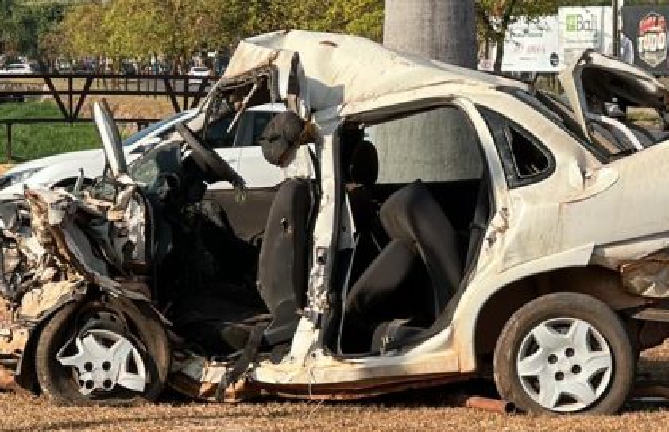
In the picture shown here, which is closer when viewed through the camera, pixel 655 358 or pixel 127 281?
pixel 127 281

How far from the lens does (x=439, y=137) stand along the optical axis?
41.1 ft

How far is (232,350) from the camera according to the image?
31.3 feet

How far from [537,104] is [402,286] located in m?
1.12

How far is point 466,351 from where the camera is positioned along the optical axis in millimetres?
8975

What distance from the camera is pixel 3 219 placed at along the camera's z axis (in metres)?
9.83

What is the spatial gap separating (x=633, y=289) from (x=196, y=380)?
219 centimetres

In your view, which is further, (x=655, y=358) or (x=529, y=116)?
(x=655, y=358)

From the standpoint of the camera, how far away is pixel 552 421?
349 inches

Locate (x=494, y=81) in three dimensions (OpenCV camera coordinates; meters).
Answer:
(0.80, -0.67, 9.37)

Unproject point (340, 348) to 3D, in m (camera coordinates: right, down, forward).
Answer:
(0.03, 0.65, 9.26)

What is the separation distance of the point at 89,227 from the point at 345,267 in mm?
1278

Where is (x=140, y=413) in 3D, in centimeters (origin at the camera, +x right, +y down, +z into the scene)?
(-94, 96, 916)

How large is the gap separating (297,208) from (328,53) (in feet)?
2.81

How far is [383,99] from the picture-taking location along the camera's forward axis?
362 inches

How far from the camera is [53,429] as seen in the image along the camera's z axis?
879 cm

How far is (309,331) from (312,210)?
594mm

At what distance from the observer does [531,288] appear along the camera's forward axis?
9.14 metres

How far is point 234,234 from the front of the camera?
10265 mm

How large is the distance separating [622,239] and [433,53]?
6.62 metres
